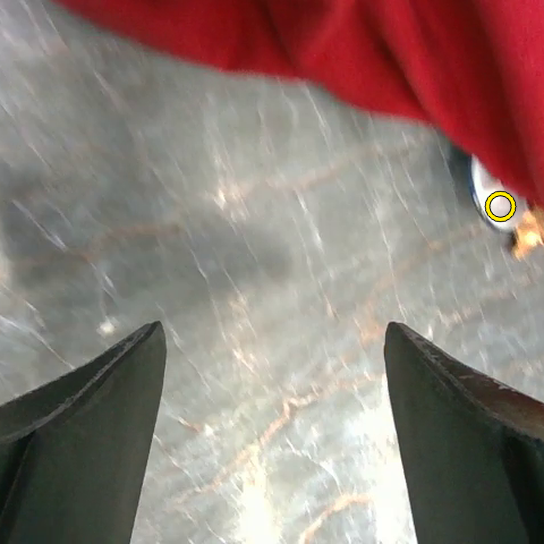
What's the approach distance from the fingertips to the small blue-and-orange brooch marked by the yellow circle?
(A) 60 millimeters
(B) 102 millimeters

(A)

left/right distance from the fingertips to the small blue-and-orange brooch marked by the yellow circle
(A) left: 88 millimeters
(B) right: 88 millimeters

(B)

